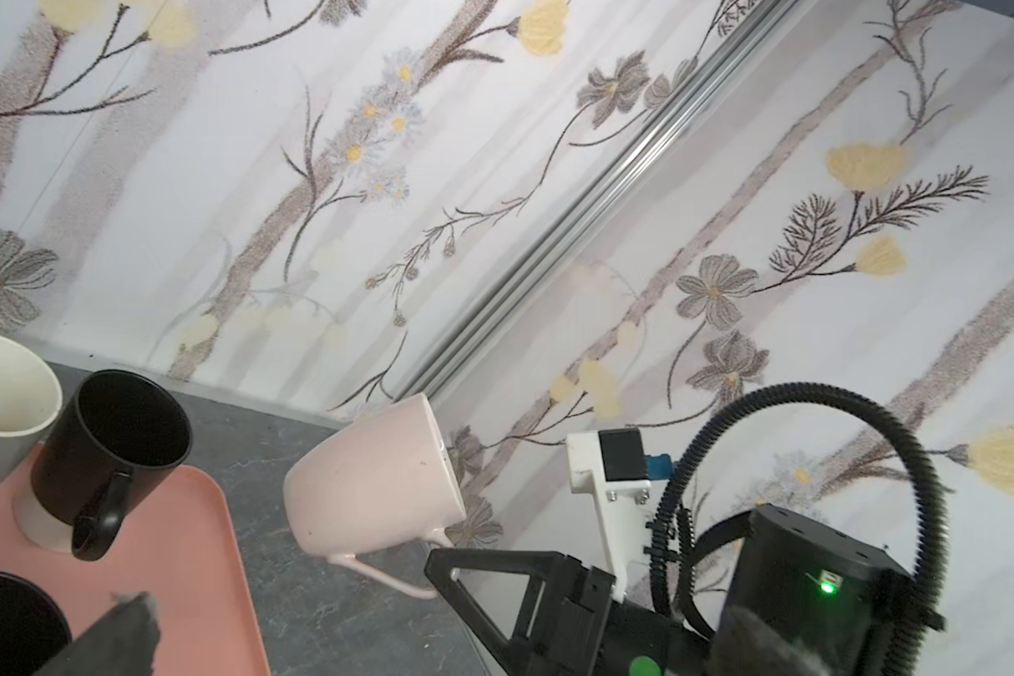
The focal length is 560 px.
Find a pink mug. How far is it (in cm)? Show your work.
Pixel: (372, 492)
Edge pixels: (297, 538), (457, 485)
Size in the image = √((457 - 297)² + (538 - 485)²) = 169 px
True size ≈ 10.4 cm
Depth = focal length · true size / size in the image = 560 · 10.4 / 169 = 34.5 cm
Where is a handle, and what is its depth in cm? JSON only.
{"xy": [98, 520], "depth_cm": 35.2}
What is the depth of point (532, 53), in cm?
67.4
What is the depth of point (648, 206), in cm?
83.6
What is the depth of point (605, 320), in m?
0.820
